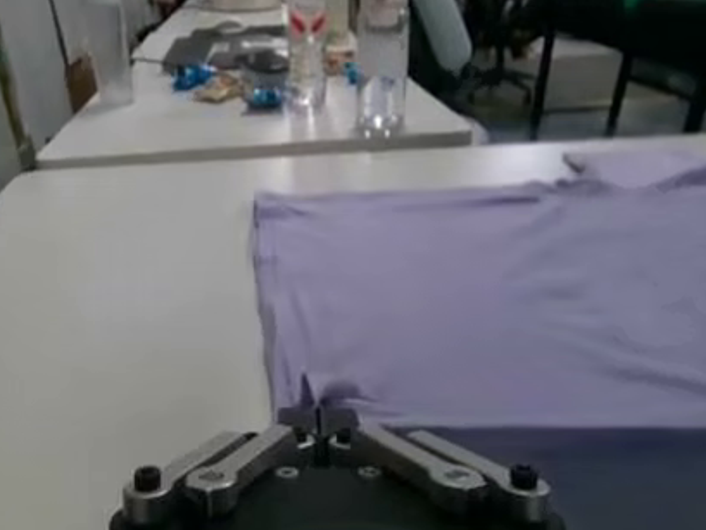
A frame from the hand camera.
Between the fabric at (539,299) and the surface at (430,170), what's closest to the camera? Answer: The fabric at (539,299).
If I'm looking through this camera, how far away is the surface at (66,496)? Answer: 0.268 metres.
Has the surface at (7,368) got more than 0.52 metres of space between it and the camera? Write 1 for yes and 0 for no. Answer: 0
